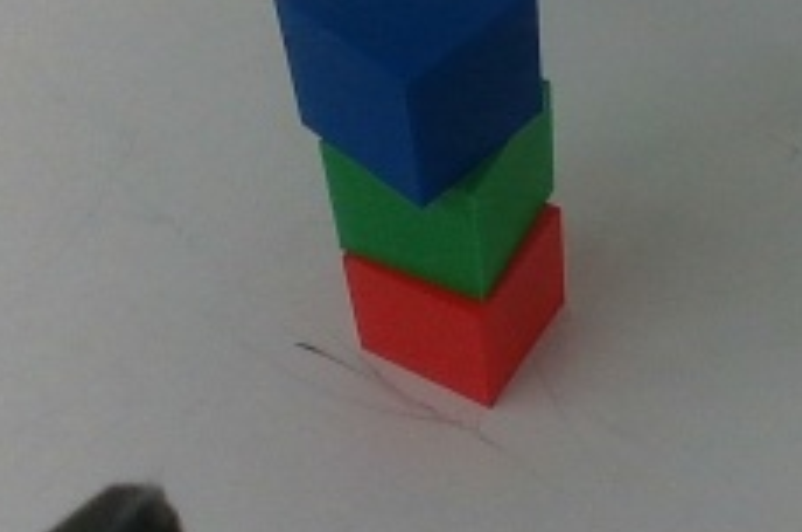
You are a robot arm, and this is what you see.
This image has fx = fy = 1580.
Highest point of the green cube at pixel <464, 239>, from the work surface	4.0 in
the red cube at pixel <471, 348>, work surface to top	2.0 in
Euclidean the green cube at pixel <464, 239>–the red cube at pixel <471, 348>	2.0 in
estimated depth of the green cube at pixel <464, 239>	18.0 in
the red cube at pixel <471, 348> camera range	19.4 in
